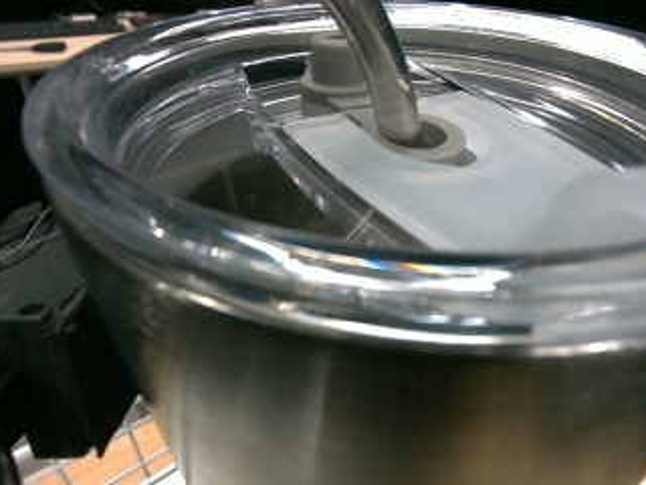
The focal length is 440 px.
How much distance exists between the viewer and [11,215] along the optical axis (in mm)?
1819

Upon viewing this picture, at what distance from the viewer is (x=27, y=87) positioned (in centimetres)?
142.2

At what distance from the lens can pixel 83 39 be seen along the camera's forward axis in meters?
1.303

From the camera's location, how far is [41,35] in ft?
4.291

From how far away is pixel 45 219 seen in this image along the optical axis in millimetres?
1810

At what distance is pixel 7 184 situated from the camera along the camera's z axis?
1742mm
